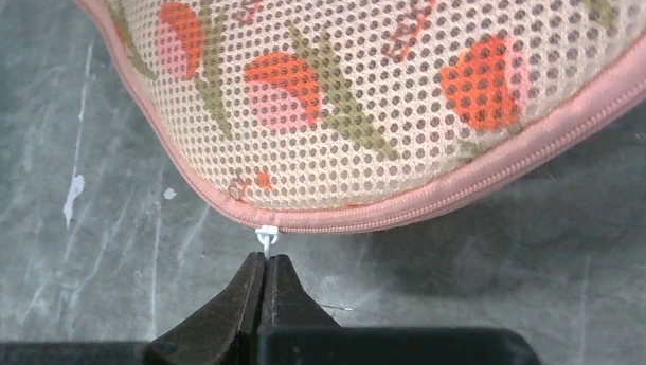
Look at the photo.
> If I'm looking through this camera, how far away is the surface at (299, 212)? Round it. Don't use digits.
Thirteen centimetres
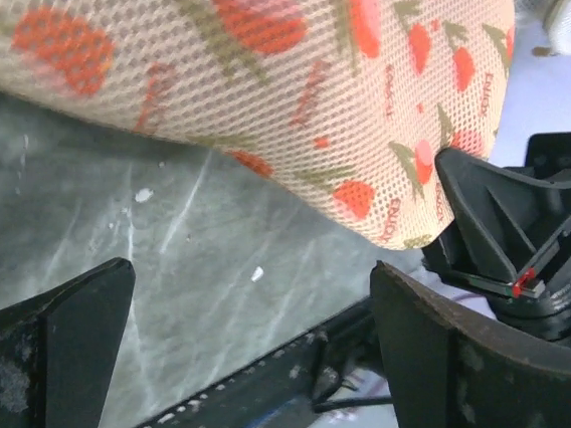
> If I'm looking through this camera, how far away is the surface at (484, 73)? Round it. Don't use digits.
Twenty-three centimetres
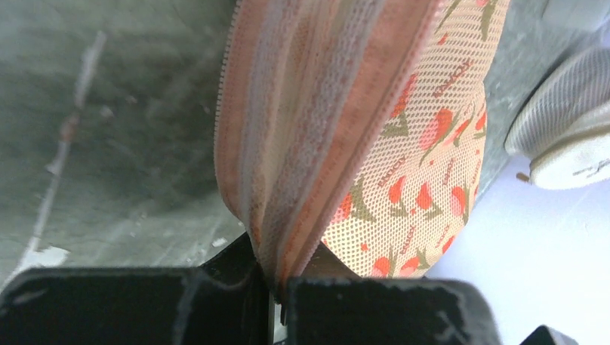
> If I'm looking through this camera, how far away is the surface at (330, 38)? Round it. Don't use digits.
Seven centimetres
